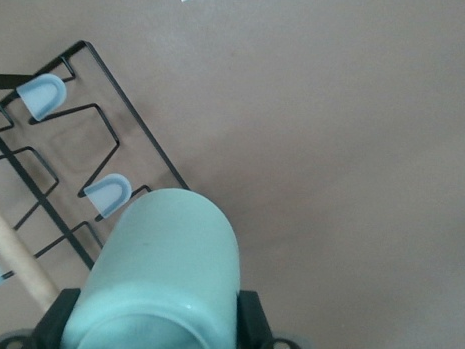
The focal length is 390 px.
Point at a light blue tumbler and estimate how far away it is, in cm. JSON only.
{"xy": [150, 333], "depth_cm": 11.6}
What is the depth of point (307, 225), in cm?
37.2
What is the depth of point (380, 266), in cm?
37.5
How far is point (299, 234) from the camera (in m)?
0.375
